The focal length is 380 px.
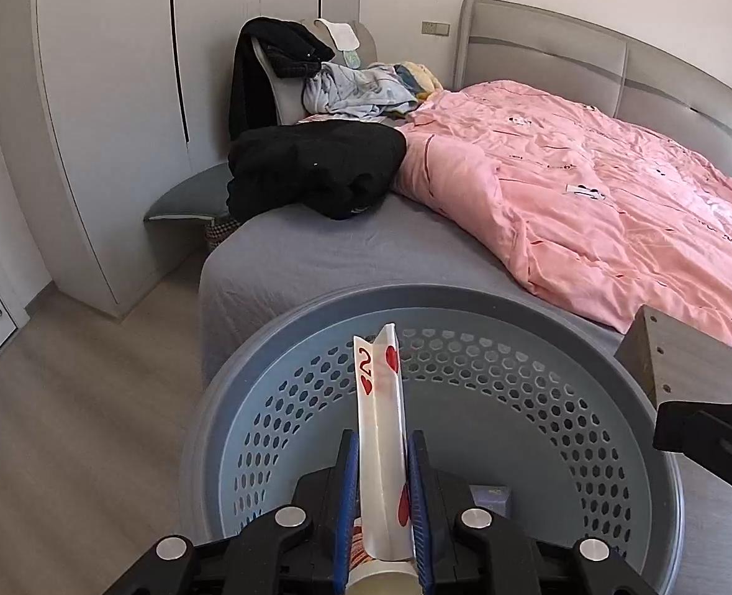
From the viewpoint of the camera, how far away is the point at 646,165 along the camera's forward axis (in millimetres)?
1113

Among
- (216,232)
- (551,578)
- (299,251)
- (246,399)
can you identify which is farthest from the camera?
(216,232)

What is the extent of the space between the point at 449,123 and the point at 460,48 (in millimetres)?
1130

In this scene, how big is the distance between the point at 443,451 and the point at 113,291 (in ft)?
4.10

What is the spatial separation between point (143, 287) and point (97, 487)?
29.59 inches

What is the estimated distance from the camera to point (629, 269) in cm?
52.2

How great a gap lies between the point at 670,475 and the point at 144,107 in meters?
1.45

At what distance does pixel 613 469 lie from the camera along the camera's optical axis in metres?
0.19

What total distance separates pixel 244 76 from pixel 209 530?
147.0 centimetres

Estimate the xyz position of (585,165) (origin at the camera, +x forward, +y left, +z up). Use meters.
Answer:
(0.931, -0.621, 0.407)

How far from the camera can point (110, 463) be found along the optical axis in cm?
76.7

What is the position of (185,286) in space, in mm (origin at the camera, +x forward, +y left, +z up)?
(1300, 660, 61)

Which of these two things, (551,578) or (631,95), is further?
(631,95)

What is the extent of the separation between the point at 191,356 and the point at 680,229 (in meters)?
1.33

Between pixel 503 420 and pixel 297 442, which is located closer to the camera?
pixel 297 442

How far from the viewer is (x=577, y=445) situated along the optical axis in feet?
0.75

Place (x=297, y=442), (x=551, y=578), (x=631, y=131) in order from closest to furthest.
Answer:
(x=551, y=578) → (x=297, y=442) → (x=631, y=131)

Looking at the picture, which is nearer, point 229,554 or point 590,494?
point 229,554

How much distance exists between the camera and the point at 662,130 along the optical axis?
1488 mm

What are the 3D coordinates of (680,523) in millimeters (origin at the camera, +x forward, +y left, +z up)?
(117, -159, -105)

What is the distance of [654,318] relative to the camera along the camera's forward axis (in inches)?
10.92

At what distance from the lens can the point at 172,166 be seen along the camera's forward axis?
1.22m

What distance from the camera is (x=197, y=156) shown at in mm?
1317
